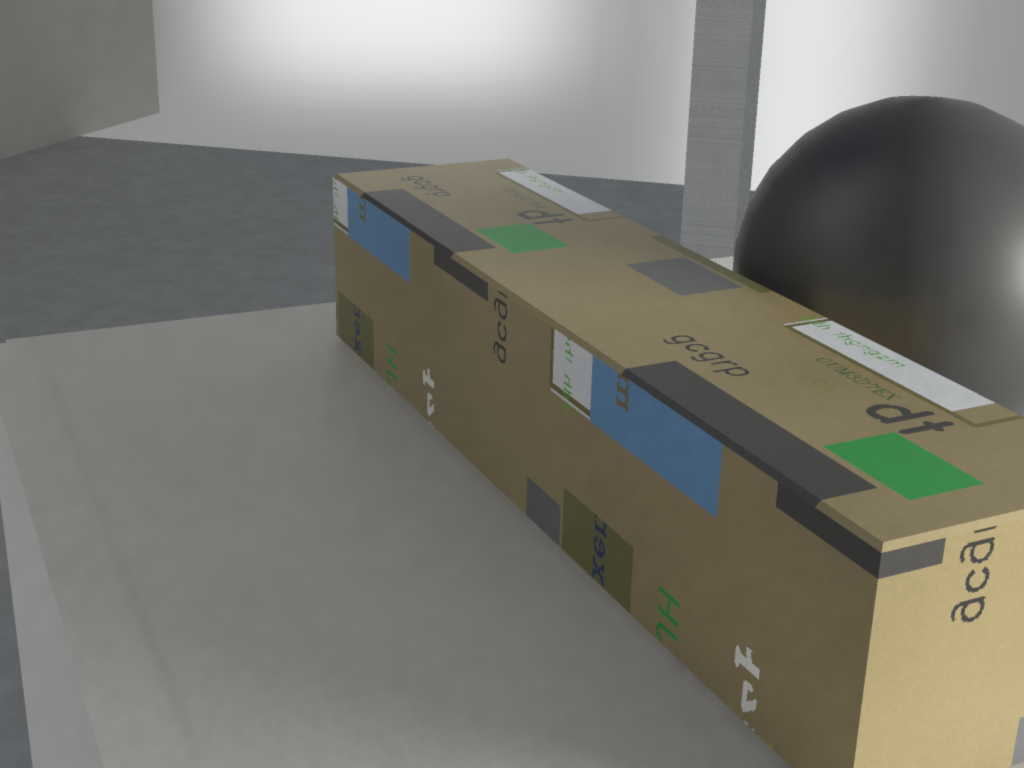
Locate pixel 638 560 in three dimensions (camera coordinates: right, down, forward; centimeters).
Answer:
(1.9, 2.6, 21.8)

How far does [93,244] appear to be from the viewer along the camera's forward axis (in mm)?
4198

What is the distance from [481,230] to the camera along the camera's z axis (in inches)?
11.05

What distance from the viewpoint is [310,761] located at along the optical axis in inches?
7.41

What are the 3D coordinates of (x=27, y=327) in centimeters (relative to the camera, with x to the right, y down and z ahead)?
(-117.2, -13.7, 354.3)

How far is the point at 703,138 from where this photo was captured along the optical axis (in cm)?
353.3

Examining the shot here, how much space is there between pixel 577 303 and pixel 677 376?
0.114 ft

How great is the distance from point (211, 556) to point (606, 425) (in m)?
0.07

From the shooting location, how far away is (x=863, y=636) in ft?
0.56

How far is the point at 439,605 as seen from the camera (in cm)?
22.5

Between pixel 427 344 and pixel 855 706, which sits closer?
pixel 855 706

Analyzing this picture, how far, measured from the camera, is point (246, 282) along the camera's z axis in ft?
12.81

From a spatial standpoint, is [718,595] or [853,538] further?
[718,595]

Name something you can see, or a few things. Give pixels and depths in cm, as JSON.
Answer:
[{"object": "ball", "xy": [904, 235], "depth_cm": 24.4}]

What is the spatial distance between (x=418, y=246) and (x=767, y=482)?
115 millimetres

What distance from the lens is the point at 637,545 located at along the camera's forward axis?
0.22 metres

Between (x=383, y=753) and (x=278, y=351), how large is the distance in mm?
151

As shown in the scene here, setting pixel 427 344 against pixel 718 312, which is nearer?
pixel 718 312
